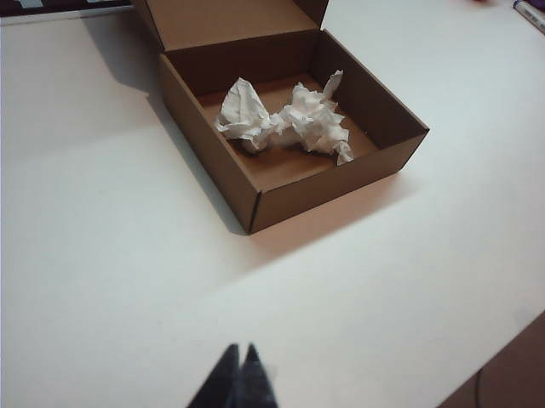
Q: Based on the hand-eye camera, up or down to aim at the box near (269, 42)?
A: In the camera picture, the jaws need to travel toward the box by going up.
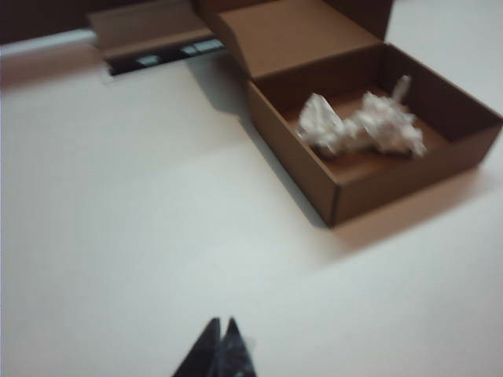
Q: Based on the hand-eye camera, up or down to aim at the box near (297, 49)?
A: In the camera picture, the jaws need to travel toward the box near (297, 49) by going up.
